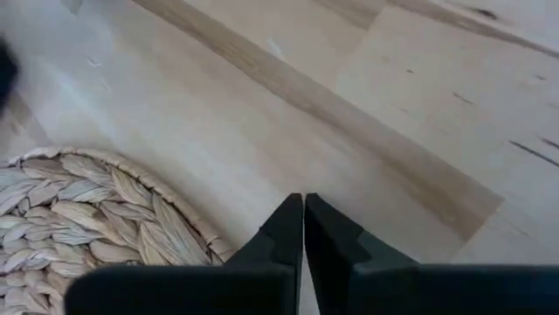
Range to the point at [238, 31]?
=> 13.1 centimetres, roughly.
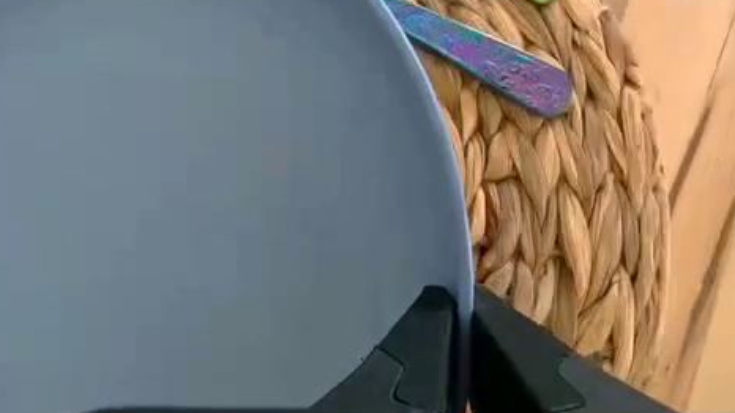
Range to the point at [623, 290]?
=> 19.1 centimetres, roughly.
